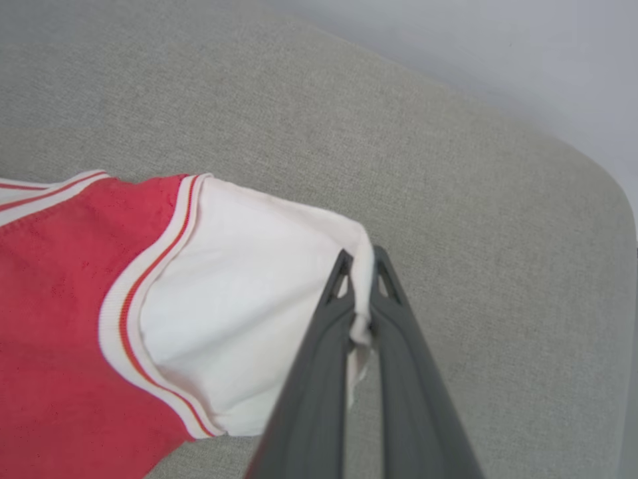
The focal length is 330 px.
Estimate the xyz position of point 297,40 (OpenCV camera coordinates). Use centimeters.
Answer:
(-1.9, -18.5, 30.1)

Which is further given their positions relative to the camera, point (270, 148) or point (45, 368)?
point (270, 148)

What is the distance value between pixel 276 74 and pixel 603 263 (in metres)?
0.35

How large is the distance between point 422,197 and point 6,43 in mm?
345

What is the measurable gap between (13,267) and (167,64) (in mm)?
179

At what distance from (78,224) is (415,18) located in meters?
0.43

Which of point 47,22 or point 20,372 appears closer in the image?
point 20,372

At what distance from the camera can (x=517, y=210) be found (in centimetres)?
27.5

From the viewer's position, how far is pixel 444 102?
0.993ft

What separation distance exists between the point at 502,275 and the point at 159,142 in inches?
11.33

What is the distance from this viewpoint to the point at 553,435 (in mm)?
233

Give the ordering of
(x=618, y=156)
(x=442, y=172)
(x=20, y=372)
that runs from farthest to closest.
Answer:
1. (x=618, y=156)
2. (x=442, y=172)
3. (x=20, y=372)

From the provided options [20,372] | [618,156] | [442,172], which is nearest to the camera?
[20,372]

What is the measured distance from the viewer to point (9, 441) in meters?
0.18

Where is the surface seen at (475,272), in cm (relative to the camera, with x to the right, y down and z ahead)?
(12.9, 2.7, 25.3)

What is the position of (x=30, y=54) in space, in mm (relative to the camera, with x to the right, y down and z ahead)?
(-218, -140, 258)

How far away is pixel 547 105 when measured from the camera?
0.43 metres

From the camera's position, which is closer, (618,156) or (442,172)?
(442,172)

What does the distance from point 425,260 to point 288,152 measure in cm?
13.9

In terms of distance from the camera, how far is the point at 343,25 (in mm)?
444

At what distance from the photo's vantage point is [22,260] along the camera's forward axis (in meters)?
0.20

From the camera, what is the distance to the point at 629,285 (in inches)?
11.19

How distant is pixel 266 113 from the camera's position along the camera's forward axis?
267mm
